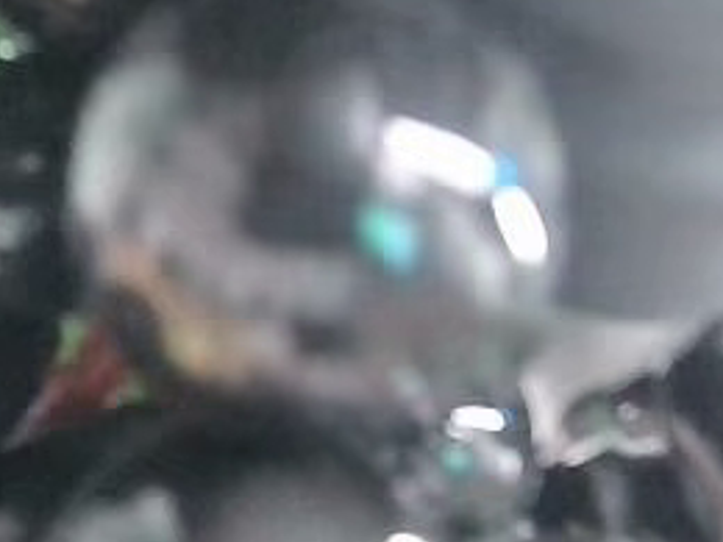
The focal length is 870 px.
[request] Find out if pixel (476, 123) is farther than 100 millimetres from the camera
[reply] no
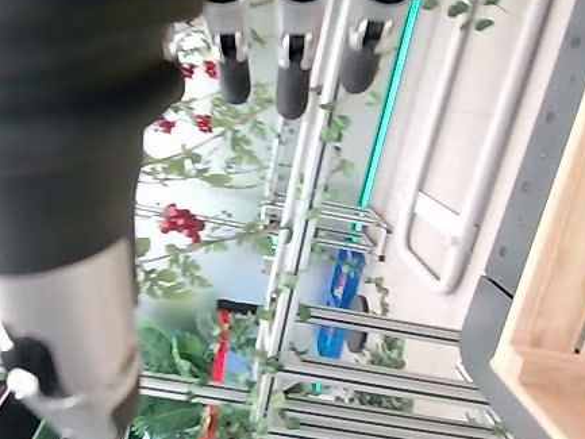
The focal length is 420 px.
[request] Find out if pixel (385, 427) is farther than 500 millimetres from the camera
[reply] yes
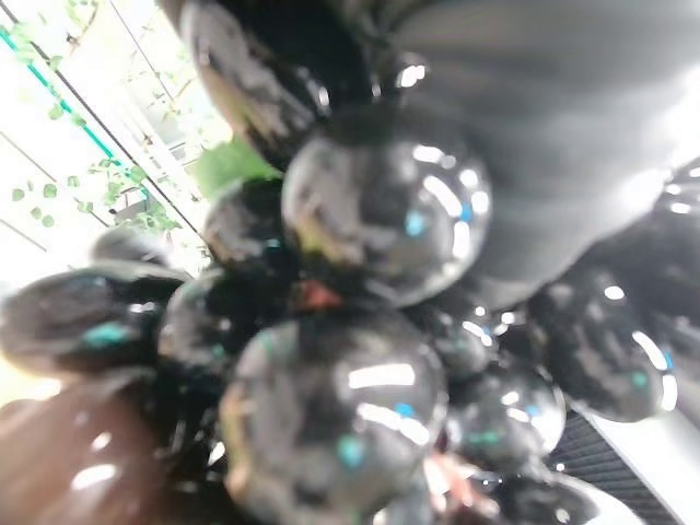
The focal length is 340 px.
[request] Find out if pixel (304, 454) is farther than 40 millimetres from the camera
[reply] yes
